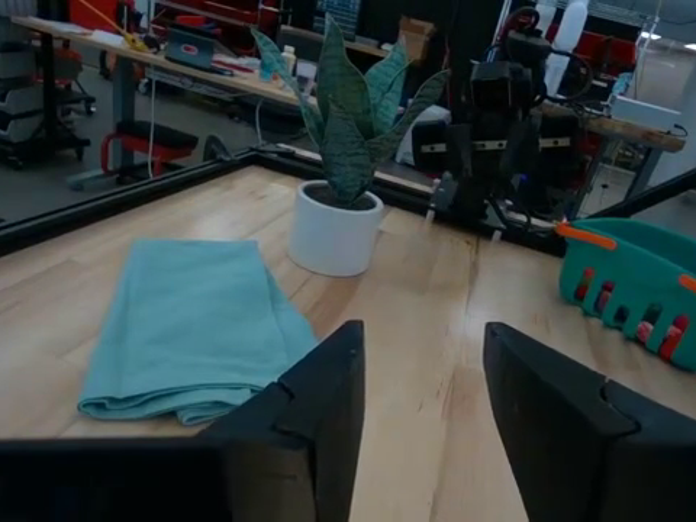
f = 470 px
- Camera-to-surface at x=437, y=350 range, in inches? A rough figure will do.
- 16 in.
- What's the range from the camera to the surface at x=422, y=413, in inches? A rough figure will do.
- 13 in.
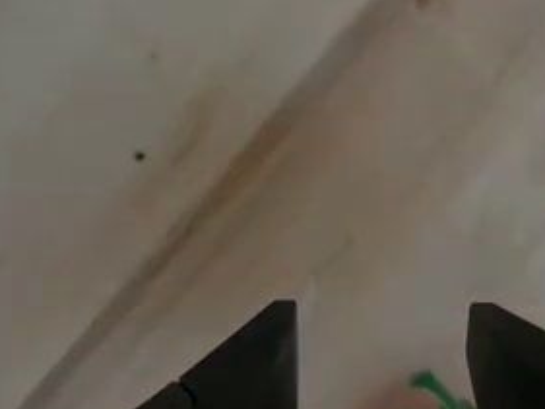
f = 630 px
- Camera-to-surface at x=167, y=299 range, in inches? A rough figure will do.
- 6 in.
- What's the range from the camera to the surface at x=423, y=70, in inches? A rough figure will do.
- 6 in.
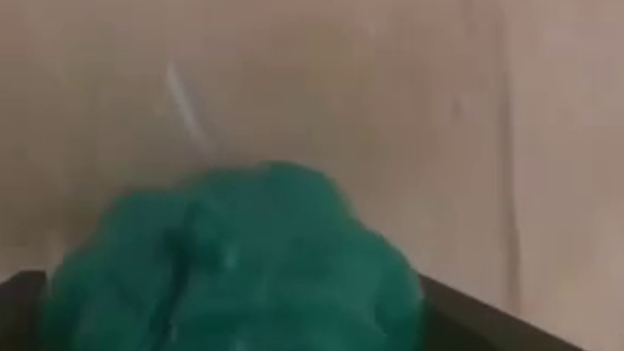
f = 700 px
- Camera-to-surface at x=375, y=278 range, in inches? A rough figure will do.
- 4 in.
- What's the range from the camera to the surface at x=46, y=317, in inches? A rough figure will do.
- 4 in.
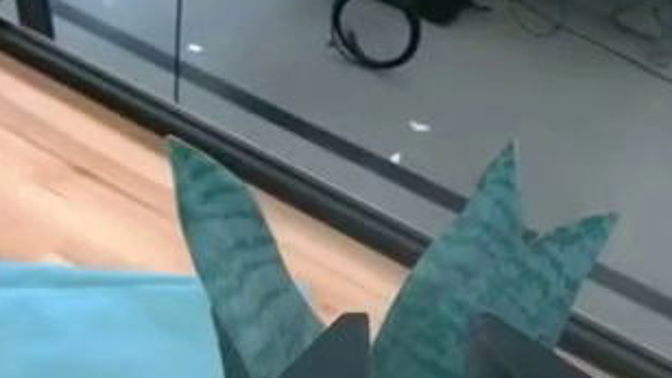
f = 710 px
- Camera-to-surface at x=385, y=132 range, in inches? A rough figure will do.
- 79 in.
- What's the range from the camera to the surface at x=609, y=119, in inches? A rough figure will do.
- 90 in.
